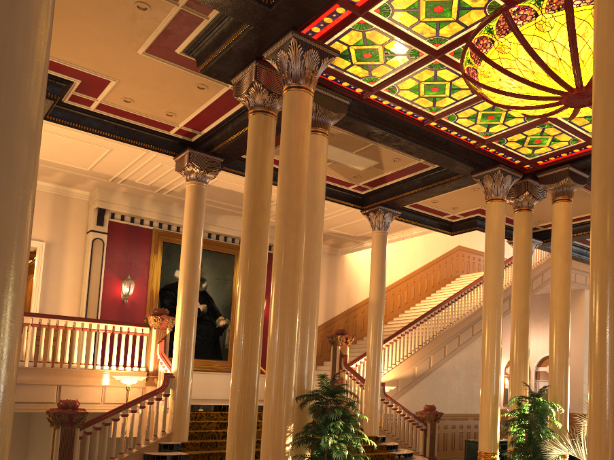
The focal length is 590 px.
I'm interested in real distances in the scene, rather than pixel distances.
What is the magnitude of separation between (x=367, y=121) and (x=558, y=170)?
3650 millimetres

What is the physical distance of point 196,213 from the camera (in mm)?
10668

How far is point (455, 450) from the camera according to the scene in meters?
15.1

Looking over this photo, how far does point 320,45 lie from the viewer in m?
7.34

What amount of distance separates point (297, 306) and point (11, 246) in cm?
520

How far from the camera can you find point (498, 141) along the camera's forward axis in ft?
33.4

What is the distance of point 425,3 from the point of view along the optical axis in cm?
697

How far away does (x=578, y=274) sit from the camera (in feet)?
64.8

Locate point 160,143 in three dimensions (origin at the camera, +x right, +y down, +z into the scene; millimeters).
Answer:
(-2530, -1447, 11012)

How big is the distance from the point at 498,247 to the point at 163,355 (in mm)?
6304

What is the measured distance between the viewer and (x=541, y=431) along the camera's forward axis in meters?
8.63

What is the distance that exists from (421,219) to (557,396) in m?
6.07

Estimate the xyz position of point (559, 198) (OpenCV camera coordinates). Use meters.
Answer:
(4.43, -0.58, 10.28)

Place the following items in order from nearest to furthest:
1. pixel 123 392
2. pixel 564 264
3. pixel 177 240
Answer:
pixel 564 264, pixel 123 392, pixel 177 240

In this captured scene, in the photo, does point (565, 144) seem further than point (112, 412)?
Yes

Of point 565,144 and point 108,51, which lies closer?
point 108,51

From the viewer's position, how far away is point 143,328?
438 inches

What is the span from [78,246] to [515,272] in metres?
9.92

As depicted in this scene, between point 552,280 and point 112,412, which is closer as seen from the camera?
point 112,412

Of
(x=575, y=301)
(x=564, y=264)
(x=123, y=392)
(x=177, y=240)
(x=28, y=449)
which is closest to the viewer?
(x=564, y=264)

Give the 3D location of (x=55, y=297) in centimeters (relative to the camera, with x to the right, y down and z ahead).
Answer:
(-565, 159, 1402)

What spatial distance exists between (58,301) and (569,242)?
11.0 m

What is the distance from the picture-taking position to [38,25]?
5.72 feet
